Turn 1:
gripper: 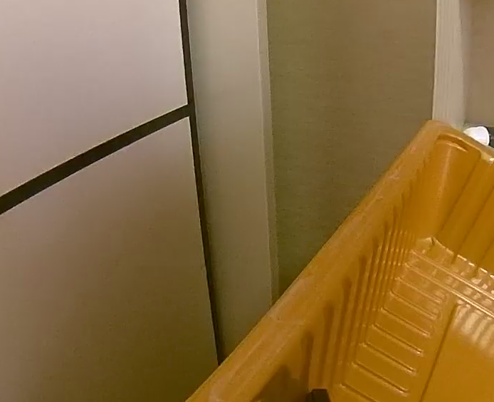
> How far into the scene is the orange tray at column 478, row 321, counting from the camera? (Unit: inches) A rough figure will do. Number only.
10
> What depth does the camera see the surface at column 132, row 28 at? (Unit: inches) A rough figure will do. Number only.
14
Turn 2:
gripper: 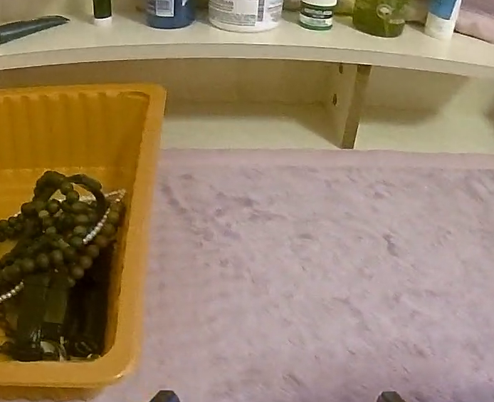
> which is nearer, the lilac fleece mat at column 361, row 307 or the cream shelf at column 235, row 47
lilac fleece mat
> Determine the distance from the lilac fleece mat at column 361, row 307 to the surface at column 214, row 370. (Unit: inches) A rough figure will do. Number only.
4
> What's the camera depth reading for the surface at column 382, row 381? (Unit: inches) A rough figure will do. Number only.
10
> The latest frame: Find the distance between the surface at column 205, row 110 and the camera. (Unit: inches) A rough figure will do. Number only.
20
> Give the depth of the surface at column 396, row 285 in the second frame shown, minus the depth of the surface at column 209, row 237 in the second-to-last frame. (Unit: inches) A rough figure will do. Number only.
-7
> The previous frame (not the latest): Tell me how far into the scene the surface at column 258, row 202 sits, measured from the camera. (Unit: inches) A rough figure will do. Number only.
18
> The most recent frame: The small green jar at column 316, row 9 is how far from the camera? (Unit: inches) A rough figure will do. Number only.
17
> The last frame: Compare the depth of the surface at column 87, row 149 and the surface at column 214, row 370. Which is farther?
surface at column 87, row 149
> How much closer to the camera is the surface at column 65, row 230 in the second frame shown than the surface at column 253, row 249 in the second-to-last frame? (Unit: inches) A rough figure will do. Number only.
8
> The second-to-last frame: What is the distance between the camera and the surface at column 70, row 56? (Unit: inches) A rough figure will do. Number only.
13
